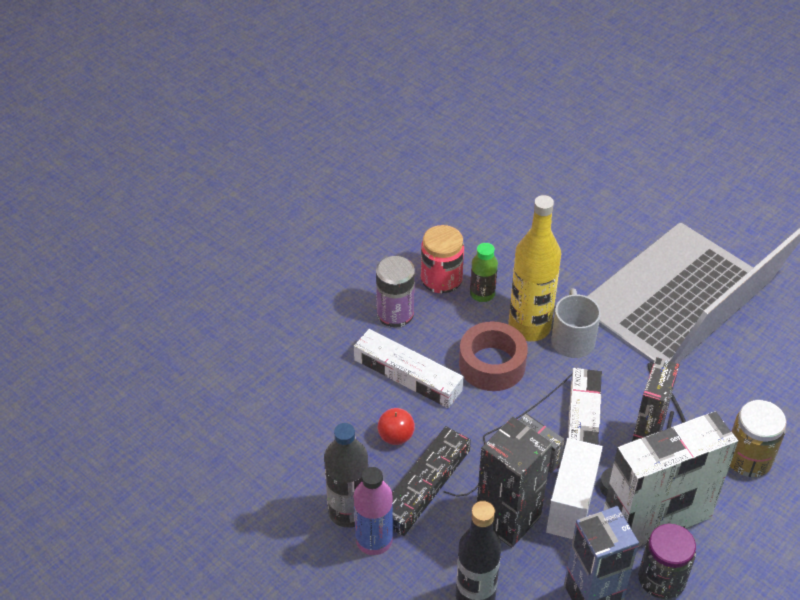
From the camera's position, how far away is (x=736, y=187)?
245.5 cm

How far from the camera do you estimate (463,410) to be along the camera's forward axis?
209.2 centimetres

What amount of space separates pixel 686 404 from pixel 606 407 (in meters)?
0.135

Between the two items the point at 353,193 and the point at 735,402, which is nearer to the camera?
the point at 735,402

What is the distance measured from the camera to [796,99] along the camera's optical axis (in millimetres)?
2636

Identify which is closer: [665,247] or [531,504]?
[531,504]

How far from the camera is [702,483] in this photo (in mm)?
1851

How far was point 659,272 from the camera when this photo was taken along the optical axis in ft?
7.501

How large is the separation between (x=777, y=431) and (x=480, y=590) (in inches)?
20.82

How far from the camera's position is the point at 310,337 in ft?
7.214

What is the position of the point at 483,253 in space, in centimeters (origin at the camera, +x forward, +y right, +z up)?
(217.7, 14.5, 8.1)

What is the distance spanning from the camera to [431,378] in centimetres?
208.7

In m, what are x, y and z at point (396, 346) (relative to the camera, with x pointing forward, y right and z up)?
(2.133, -0.006, -0.079)

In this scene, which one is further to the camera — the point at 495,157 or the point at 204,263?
the point at 495,157

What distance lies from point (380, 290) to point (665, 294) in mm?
520

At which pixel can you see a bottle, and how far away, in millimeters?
(478,557), 1735 millimeters

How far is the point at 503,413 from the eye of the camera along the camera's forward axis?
6.849 ft

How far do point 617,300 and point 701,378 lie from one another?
0.690 ft
